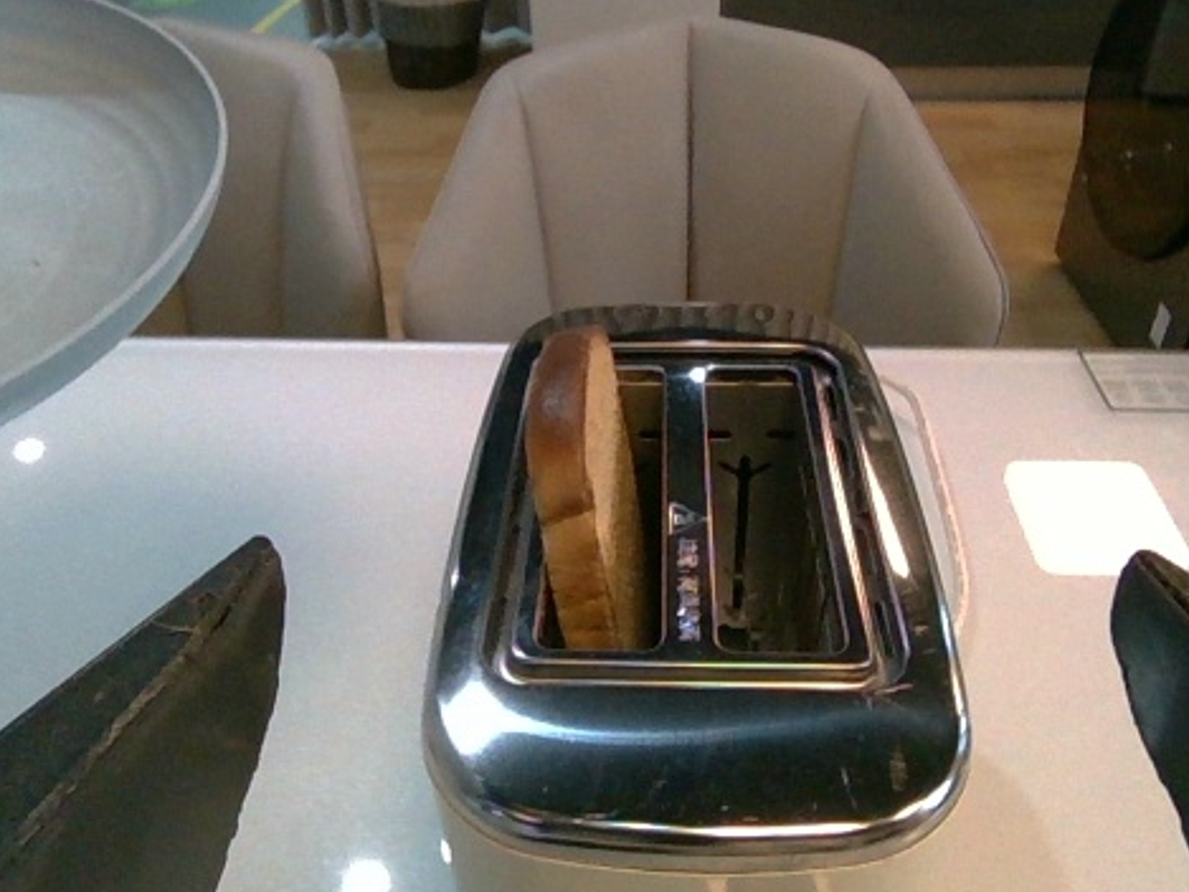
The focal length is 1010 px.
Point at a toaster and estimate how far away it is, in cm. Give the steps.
Position in the image: (693, 695)
Edges: (437, 627), (951, 627)
Apparent size = 951 - 437 = 514 px
Physical size ≈ 15.4 cm
Depth = focal length * physical size / apparent size = 1010 * 15.4 / 514 = 30.3 cm
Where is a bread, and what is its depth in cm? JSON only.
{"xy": [576, 492], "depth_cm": 31.0}
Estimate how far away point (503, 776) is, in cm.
26.2
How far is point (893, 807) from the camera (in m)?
0.254
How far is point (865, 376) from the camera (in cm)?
40.9
